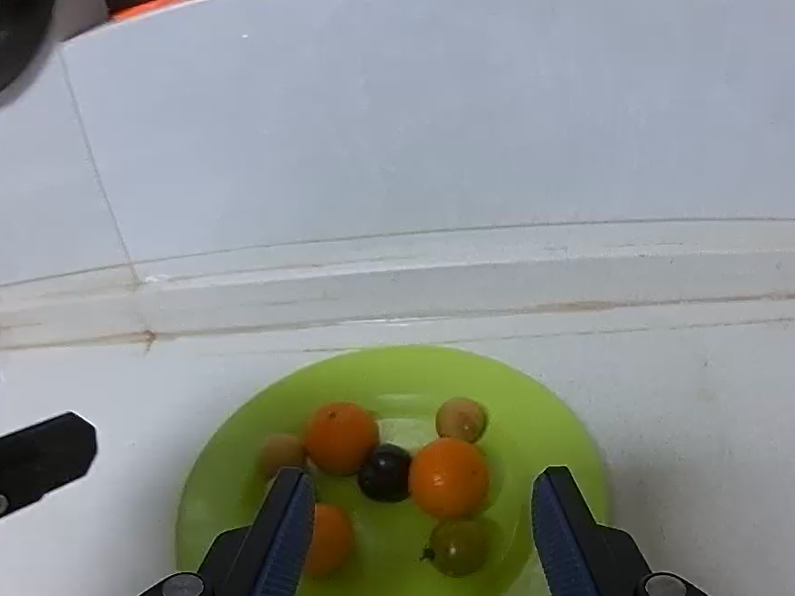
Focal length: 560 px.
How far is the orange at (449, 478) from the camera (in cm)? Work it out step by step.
Actual span ~ 3.7 cm
Opposite edges: (409, 478), (488, 478)
Span in the image = 488 - 409 = 79 px
Depth = focal length * actual span / span in the image = 560 * 3.7 / 79 = 26.2 cm
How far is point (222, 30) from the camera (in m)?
0.29
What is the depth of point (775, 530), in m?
0.24
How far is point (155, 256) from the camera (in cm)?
39.9
